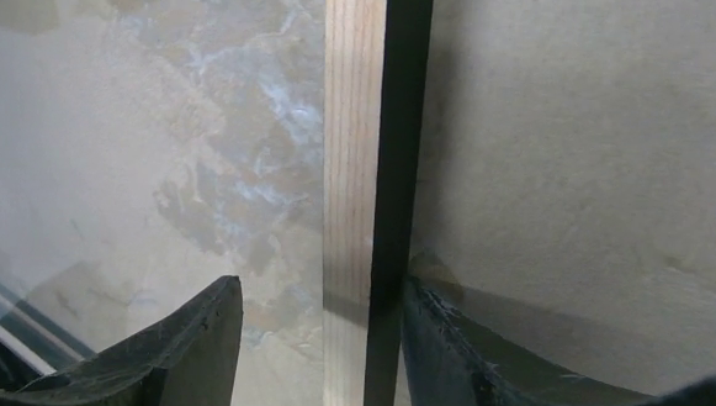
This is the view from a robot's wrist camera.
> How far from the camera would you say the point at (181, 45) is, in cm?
Roughly 16.2 centimeters
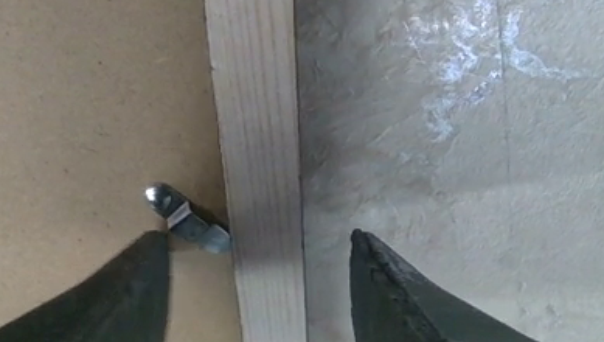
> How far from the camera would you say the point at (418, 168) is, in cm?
Roughly 15.7 centimeters
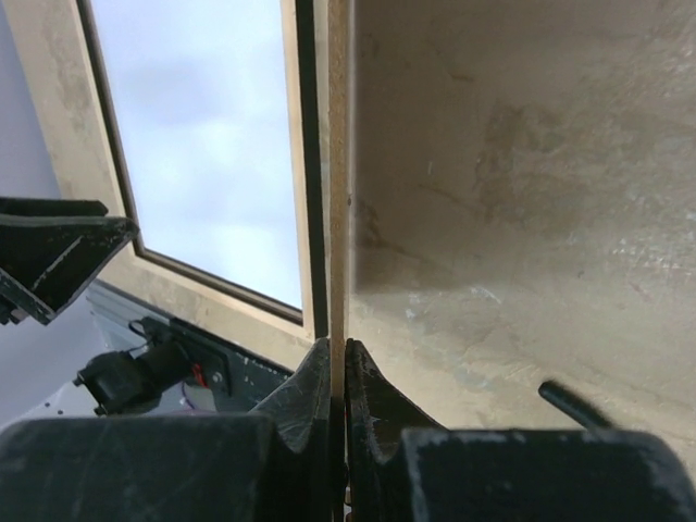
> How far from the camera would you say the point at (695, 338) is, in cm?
Roughly 27.6 centimeters
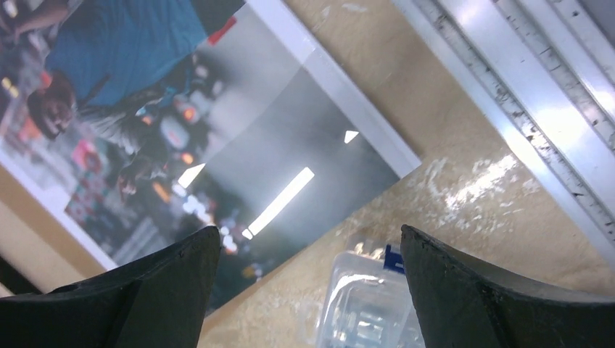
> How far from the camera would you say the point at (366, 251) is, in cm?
Roughly 23.2 centimeters
